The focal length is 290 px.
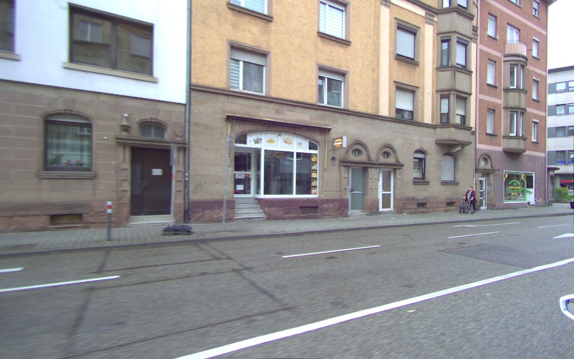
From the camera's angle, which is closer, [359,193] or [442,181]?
[359,193]

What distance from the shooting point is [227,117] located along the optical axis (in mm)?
11351

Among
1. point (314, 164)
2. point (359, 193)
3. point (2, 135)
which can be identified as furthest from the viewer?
point (359, 193)

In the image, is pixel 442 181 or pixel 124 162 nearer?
pixel 124 162

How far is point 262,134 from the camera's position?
1229 centimetres

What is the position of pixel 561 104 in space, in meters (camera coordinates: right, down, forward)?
(38.63, -10.48, 41.80)

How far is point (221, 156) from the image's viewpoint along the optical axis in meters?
11.2

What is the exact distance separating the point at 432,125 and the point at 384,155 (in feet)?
13.6

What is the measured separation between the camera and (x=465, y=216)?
15.1 m

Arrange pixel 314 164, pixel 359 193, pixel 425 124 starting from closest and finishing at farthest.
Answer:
pixel 314 164, pixel 359 193, pixel 425 124

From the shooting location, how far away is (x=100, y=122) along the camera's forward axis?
30.4ft

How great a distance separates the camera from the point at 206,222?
1059 centimetres

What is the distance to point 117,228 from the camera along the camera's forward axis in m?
9.10

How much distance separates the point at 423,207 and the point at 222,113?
40.7ft

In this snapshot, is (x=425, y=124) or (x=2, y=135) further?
(x=425, y=124)

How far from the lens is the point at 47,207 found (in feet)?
28.4

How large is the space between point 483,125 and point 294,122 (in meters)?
15.1

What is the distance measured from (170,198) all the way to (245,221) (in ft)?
9.37

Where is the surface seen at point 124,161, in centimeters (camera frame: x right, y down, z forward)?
(-534, -62, 956)

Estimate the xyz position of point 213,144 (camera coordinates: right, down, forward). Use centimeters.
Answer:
(-286, -137, 1110)

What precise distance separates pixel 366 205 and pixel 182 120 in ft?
30.8

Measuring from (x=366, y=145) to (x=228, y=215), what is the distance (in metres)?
7.81

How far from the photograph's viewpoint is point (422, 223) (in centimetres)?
1253
